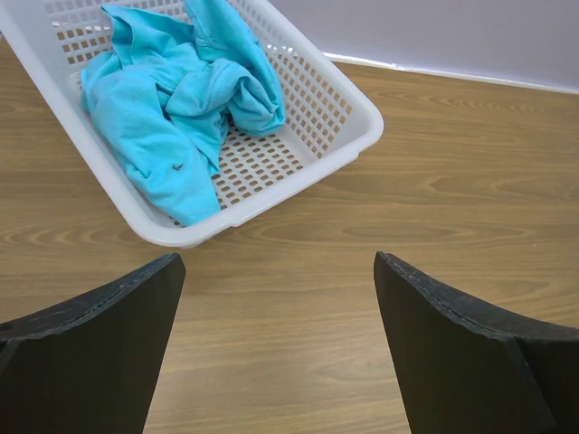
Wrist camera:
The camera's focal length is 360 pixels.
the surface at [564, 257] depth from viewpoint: 18 inches
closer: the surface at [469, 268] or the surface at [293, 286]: the surface at [293, 286]
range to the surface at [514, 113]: 24 inches
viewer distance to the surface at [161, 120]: 14 inches
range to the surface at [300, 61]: 16 inches
